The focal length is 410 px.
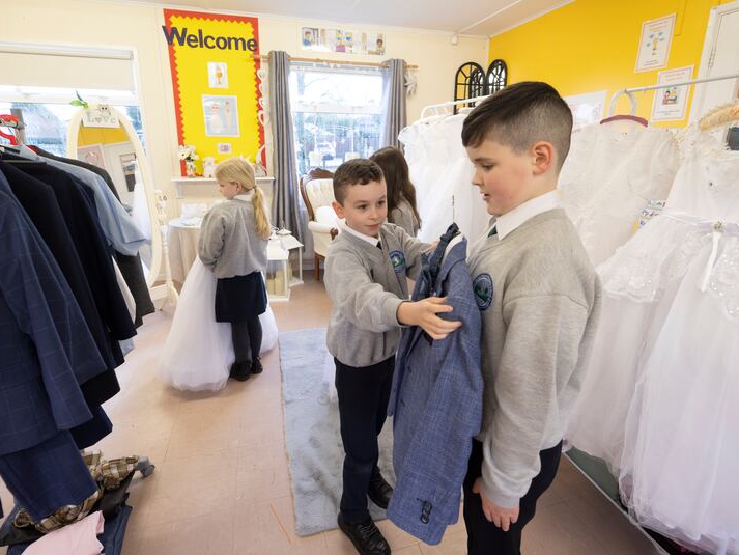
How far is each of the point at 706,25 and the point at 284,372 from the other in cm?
373

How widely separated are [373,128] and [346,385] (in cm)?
443

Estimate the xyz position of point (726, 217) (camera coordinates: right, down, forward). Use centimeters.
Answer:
(119, -20, 132)

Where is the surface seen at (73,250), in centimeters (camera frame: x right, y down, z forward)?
(-88, -8, 126)

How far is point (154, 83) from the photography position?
4.25 m

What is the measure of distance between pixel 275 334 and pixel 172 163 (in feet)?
8.35

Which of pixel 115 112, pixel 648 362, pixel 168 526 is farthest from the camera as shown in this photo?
pixel 115 112

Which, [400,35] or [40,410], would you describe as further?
[400,35]

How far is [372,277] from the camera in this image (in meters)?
1.18

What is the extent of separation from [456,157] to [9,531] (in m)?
2.85

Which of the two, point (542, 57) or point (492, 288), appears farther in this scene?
point (542, 57)

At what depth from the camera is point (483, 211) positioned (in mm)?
2635

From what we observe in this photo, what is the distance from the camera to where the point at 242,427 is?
2240 millimetres

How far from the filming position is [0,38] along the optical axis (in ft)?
12.5

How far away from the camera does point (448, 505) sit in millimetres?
813

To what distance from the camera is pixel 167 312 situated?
12.4 ft

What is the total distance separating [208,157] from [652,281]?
4.32 m

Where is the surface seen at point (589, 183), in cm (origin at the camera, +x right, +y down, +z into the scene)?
(99, -42, 180)

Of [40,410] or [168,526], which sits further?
[168,526]

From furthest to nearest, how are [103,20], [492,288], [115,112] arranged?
1. [103,20]
2. [115,112]
3. [492,288]

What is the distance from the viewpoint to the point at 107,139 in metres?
3.06

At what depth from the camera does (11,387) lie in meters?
1.04

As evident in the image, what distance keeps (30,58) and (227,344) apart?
350cm
